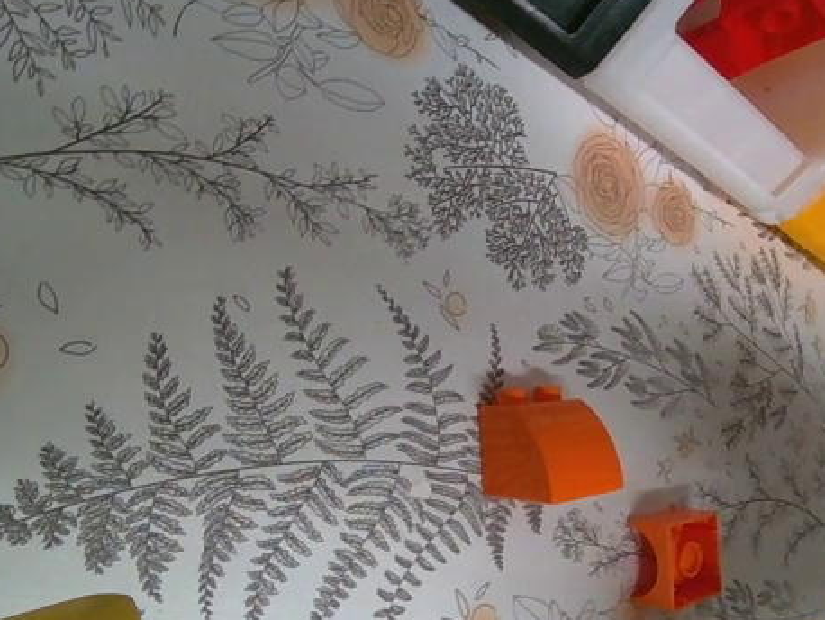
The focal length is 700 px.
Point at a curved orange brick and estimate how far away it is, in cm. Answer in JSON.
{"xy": [548, 451], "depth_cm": 20.5}
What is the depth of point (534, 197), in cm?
24.5
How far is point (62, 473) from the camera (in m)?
0.15
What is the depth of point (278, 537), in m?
0.18
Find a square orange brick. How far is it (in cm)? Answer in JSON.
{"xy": [676, 557], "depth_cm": 25.9}
